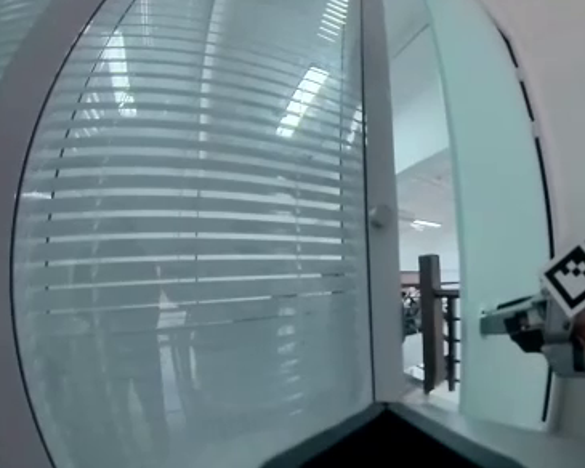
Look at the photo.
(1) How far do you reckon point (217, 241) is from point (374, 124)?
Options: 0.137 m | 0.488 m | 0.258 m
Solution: 0.258 m
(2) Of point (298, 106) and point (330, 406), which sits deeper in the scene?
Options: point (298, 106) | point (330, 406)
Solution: point (298, 106)
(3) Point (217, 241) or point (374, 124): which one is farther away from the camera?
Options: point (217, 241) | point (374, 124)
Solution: point (374, 124)
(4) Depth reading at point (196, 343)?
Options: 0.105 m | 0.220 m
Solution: 0.220 m
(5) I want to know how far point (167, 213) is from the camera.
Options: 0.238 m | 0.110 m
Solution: 0.238 m
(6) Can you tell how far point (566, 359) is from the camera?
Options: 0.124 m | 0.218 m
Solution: 0.124 m
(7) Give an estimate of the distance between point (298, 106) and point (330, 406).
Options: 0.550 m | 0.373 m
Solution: 0.373 m
